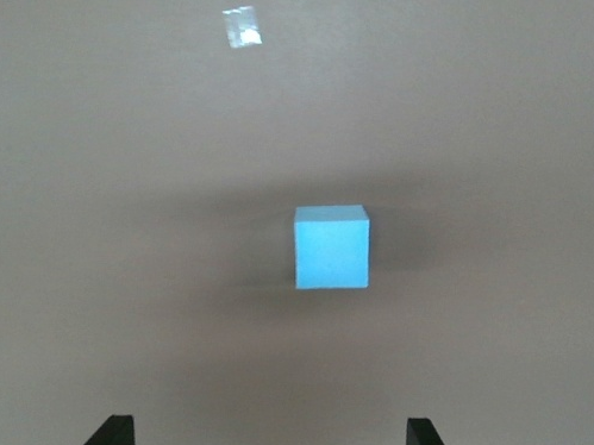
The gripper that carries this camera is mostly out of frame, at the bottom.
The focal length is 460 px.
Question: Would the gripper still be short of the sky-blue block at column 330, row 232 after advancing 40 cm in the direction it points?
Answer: No

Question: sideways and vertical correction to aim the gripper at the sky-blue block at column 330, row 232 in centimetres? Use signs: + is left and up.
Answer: [-3.4, 5.9]

